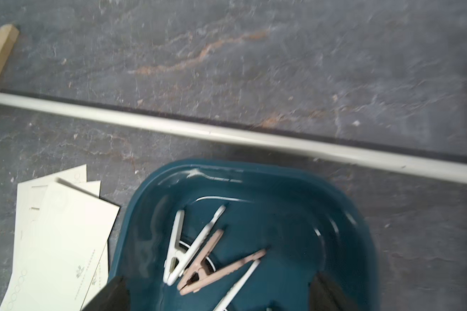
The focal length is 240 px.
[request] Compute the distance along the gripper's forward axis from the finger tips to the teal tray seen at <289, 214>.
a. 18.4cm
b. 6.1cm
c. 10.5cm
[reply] c.
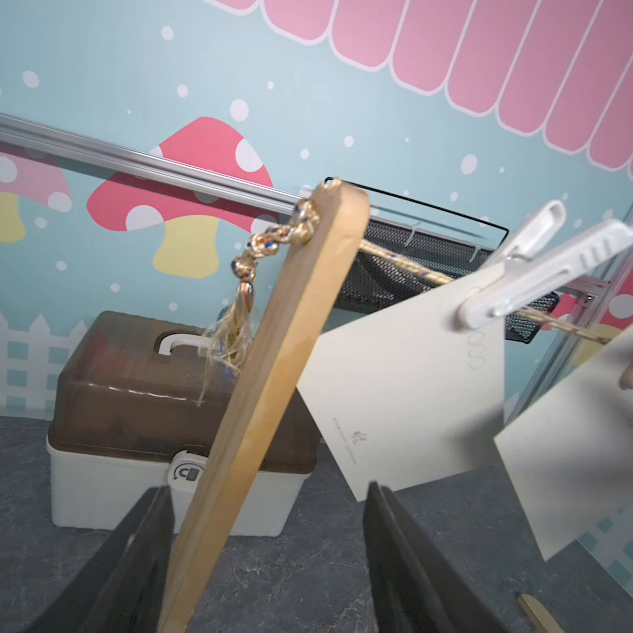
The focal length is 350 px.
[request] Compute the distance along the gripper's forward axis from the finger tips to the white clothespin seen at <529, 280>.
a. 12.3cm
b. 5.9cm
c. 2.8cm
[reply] b.
